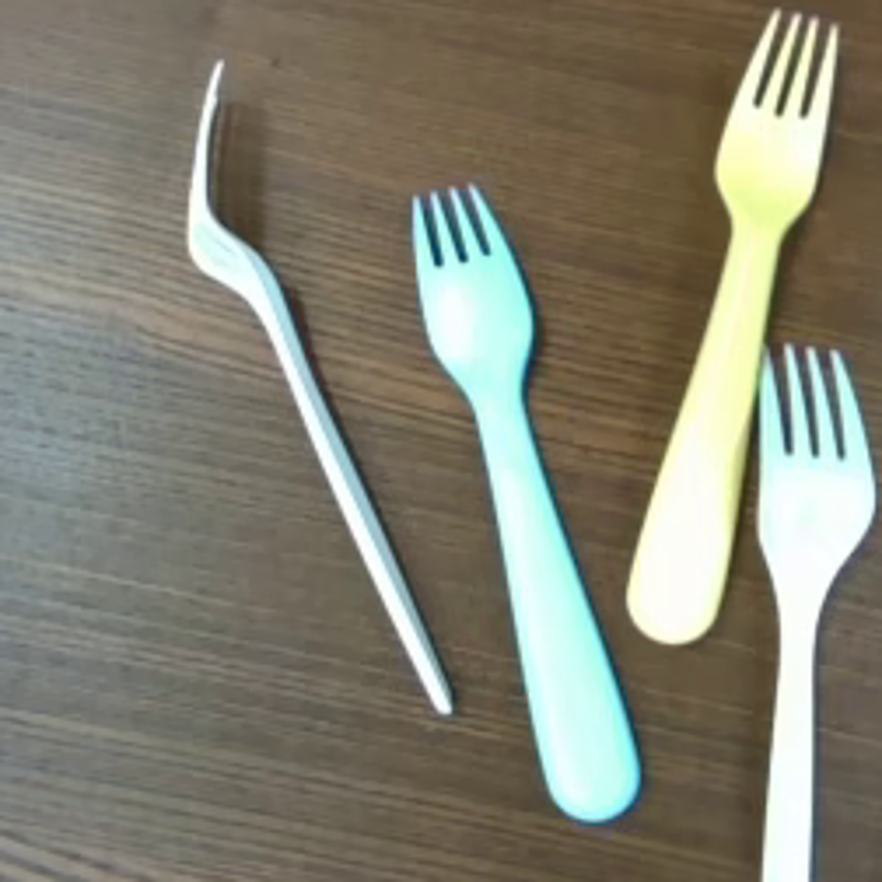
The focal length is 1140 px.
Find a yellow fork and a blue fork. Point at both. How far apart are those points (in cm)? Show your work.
Yellow fork: pixel (778, 124), depth ≈ 28.7 cm
Blue fork: pixel (467, 267), depth ≈ 27.6 cm
Offset across the image ≈ 8.8 cm
Depth offset = 28.7 - 27.6 = 1.1 cm
Straight-line distance = sqrt(offset across the image^2 + depth offset^2) = sqrt(8.8^2 + 1.1^2) = 8.9 cm
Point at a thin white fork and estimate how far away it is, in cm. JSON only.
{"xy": [817, 474], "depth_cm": 26.5}
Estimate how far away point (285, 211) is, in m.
0.29
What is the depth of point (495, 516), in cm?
27.8
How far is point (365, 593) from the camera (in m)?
0.28
